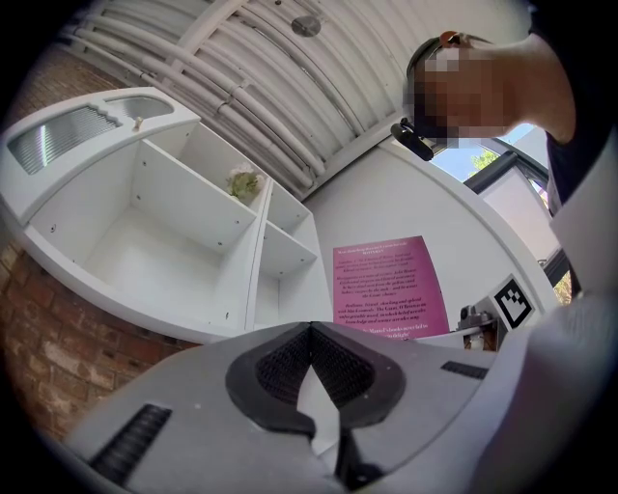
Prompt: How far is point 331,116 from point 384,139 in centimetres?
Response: roughly 63 centimeters

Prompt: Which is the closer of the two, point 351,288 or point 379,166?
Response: The nearer one is point 351,288.

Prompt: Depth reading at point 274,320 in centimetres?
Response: 56 centimeters, roughly.

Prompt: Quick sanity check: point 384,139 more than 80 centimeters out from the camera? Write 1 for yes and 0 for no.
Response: 1

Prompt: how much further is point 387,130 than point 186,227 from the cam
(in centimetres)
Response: Something like 79 centimeters.

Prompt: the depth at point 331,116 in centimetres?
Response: Roughly 124 centimeters from the viewpoint.

